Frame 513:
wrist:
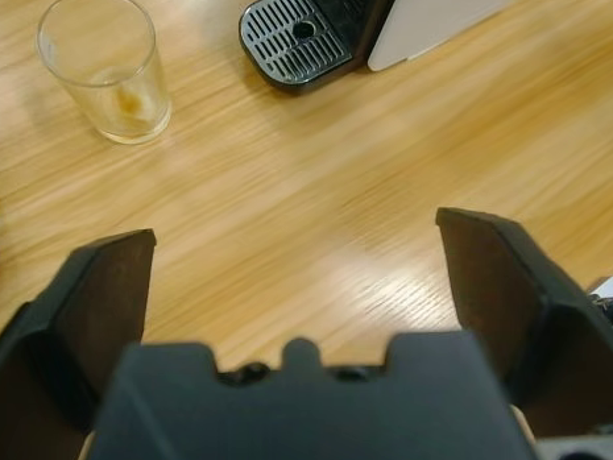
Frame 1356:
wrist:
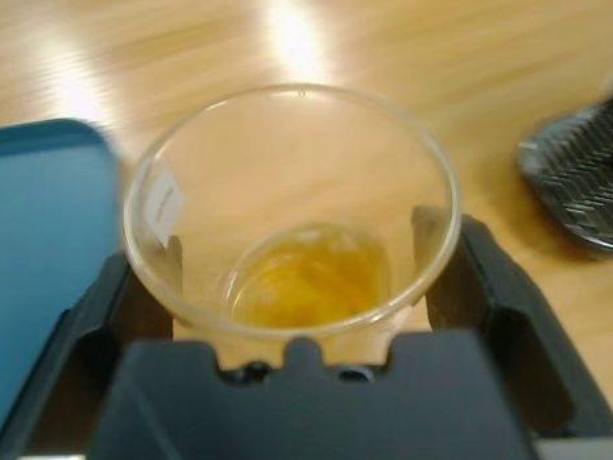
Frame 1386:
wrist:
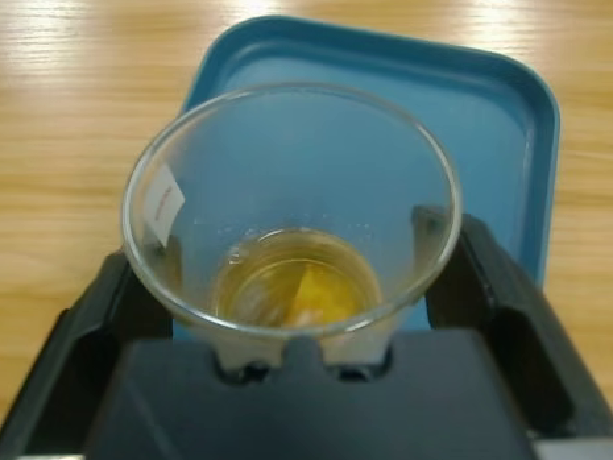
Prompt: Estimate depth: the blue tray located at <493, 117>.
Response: 19.6 cm

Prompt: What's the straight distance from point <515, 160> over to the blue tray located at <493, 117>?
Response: 2.4 cm

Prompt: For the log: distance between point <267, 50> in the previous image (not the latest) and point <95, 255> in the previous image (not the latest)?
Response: 18.5 cm

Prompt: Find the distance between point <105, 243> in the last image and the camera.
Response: 18.0 cm

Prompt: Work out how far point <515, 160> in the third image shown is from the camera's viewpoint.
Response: 18.7 cm

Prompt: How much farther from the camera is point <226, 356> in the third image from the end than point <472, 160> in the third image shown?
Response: 10.3 cm

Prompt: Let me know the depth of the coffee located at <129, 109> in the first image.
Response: 27.5 cm

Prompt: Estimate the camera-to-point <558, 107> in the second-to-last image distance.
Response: 26.9 cm

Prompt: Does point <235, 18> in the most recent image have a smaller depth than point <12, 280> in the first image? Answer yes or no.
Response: yes

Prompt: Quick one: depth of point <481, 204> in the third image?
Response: 17.9 cm

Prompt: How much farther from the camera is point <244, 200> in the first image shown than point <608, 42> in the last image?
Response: 11.0 cm

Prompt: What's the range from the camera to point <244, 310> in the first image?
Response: 30.2 cm

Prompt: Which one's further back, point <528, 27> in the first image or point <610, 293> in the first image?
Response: point <528, 27> in the first image

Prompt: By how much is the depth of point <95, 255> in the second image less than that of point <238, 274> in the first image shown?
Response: 9.0 cm

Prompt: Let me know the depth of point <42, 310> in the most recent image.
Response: 16.8 cm

